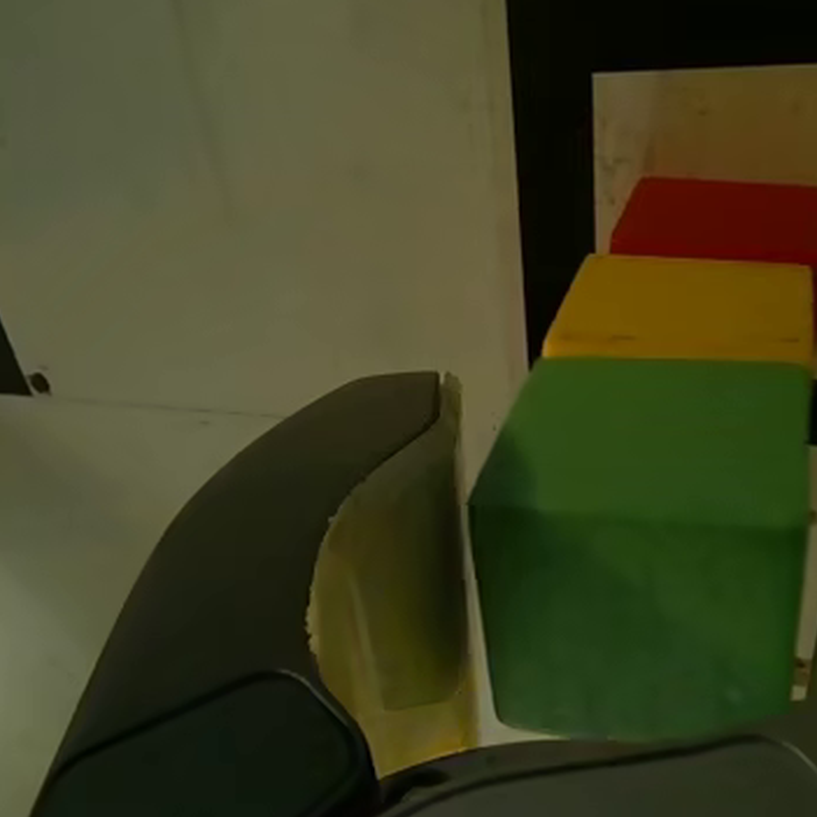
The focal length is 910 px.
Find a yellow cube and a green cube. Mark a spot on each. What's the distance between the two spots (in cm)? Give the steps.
Yellow cube: at (631, 306), depth ≈ 14.3 cm
Green cube: at (641, 492), depth ≈ 10.4 cm
Gap in the image plane ≈ 2.9 cm
Depth gap = 14.3 - 10.4 = 3.9 cm
Distance = √(gap in the image plane² + depth gap²) = √(2.9² + 3.9²) = 4.9 cm
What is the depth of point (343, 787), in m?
0.065
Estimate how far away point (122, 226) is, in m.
0.250
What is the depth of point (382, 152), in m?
0.215
